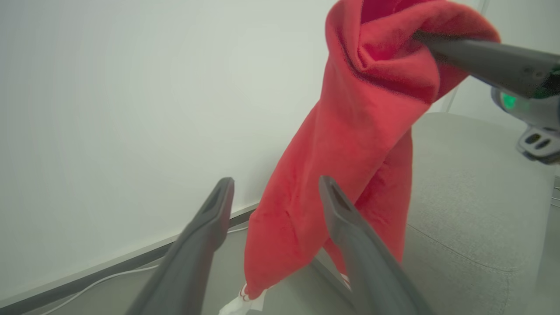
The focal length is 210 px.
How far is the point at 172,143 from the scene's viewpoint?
0.540 meters

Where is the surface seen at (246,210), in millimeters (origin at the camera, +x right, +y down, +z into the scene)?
(-134, 162, 801)

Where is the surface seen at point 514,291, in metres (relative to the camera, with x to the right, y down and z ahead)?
(0.340, 0.183, 0.288)

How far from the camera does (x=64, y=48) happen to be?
34.8 centimetres

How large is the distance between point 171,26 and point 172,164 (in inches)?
12.63

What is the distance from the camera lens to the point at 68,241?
1.607ft

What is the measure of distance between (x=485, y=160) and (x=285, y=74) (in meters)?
0.590

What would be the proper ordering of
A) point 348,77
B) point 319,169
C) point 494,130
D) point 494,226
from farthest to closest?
point 494,130 → point 494,226 → point 319,169 → point 348,77

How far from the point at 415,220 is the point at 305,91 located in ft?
1.693

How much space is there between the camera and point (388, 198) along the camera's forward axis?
0.528 ft

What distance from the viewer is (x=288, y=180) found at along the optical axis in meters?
0.172

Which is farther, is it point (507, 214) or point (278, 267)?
point (507, 214)

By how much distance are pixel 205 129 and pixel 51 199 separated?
0.368 metres

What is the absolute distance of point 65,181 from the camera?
0.436 metres

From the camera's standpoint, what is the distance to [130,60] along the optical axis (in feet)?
1.359

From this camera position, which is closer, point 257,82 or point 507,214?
point 507,214

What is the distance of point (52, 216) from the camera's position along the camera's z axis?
1.463 ft

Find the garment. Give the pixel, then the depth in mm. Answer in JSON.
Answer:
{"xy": [350, 144], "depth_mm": 123}
